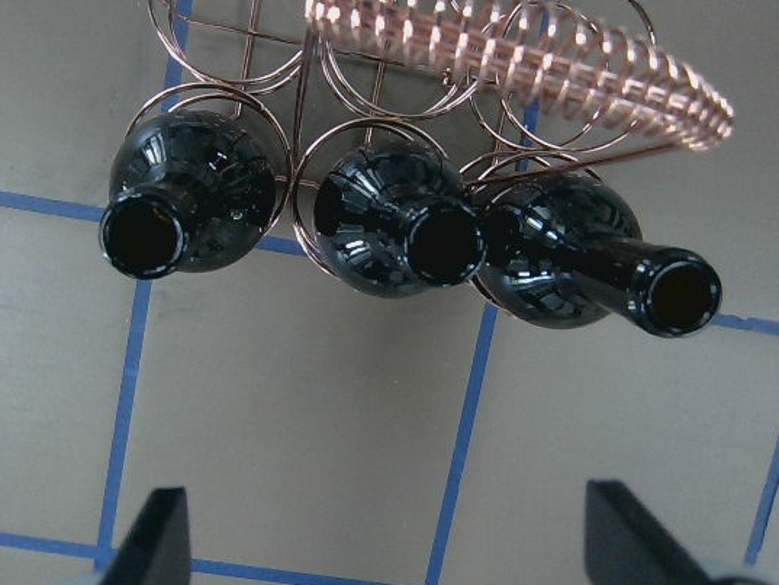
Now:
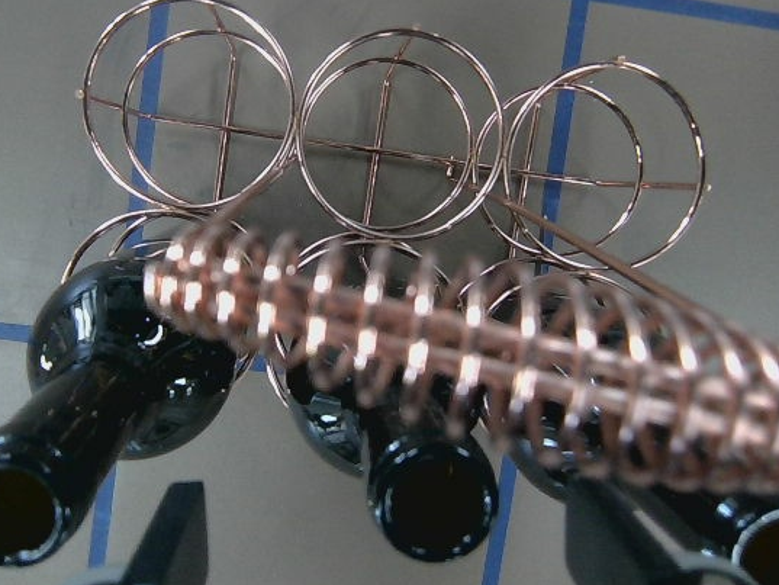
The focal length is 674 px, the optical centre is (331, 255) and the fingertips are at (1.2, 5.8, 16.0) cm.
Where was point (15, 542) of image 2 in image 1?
[145, 262]
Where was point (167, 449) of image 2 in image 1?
[212, 267]
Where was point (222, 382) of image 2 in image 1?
[263, 218]
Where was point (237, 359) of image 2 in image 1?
[273, 200]
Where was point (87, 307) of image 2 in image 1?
[156, 146]
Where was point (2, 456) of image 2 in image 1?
[134, 196]
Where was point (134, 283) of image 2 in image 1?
[194, 128]
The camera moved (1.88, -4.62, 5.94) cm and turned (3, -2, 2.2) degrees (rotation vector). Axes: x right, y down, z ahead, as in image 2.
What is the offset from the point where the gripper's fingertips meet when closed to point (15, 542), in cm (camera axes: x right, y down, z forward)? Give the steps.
Same point in image 1: (145, 262)
Lens distortion: small
With the camera's turn undone = (145, 262) rotated by (-3, 2, -2.2) degrees = (171, 304)
Shift in y = 304 − 542 = -238 px
Pixels from centre = 304 − 255 = 49 px
Depth = (focal length × move down − pixels from centre × move ahead) / shift = (674 × (-4.62) − 49 × 5.94) / (-238) = (-3113.88 − 291.06) / (-238) = -3404.94 / (-238) = 14.3 cm
Right of the camera = (x − centre x) × depth / focal length = (15 − 331) × 14.3 / 674 = -6.7 cm
Down from the camera = (y − centre y) × depth / focal length = (542 − 255) × 14.3 / 674 = 6.1 cm
Offset = (right, down, depth) − fingertips = (-6.7, 6.1, 14.3) − (1.2, 5.8, 16.0) = (-7.9, 0.3, -1.7) cm
Between the fingers? no
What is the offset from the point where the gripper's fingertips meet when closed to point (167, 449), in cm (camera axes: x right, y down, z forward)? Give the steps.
Same point in image 1: (212, 267)
Lens distortion: small
With the camera's turn undone = (212, 267) rotated by (-3, 2, -2.2) degrees = (237, 306)
Shift in y = 306 − 449 = -143 px
Pixels from centre = 306 − 255 = 51 px
Depth = (focal length × move down − pixels from centre × move ahead) / shift = (674 × (-4.62) − 51 × 5.94) / (-143) = (-3113.88 − 302.94) / (-143) = -3416.82 / (-143) = 23.9 cm
Right of the camera = (x − centre x) × depth / focal length = (167 − 331) × 23.9 / 674 = -5.8 cm
Down from the camera = (y − centre y) × depth / focal length = (449 − 255) × 23.9 / 674 = 6.9 cm
Offset = (right, down, depth) − fingertips = (-5.8, 6.9, 23.9) − (1.2, 5.8, 16.0) = (-7.0, 1.1, 7.9) cm
Between the fingers? no
